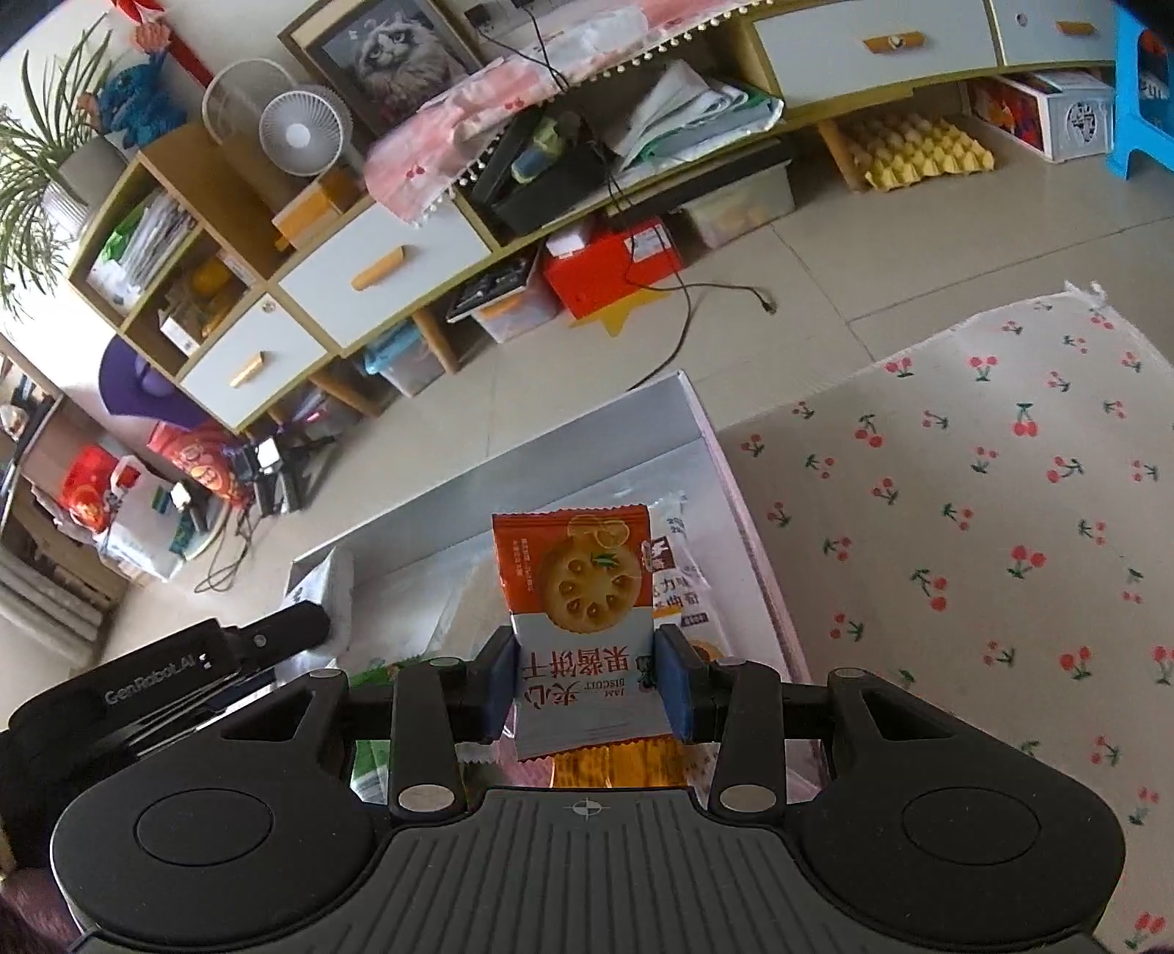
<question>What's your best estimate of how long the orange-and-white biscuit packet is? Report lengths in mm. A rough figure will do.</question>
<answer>57</answer>
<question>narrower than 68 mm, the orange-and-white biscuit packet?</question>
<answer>yes</answer>
